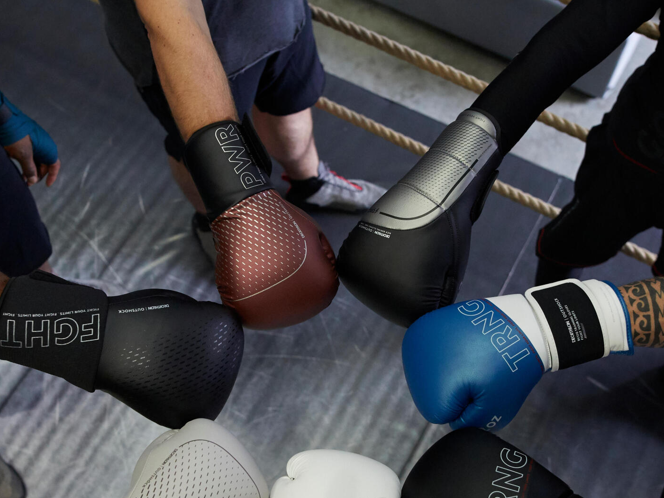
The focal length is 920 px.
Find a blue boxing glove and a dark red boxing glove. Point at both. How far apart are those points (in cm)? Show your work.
Blue boxing glove: pixel (508, 348), depth ≈ 110.8 cm
Dark red boxing glove: pixel (258, 232), depth ≈ 111.1 cm
Gap in the image plane ≈ 33.1 cm
Depth gap = 111.1 - 110.8 = 0.3 cm
Total distance = sqrt(gap in the image plane^2 + depth gap^2) = sqrt(33.1^2 + 0.3^2) = 33.1 cm
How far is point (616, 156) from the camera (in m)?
1.333
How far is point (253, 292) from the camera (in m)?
1.115
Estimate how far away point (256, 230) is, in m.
1.112
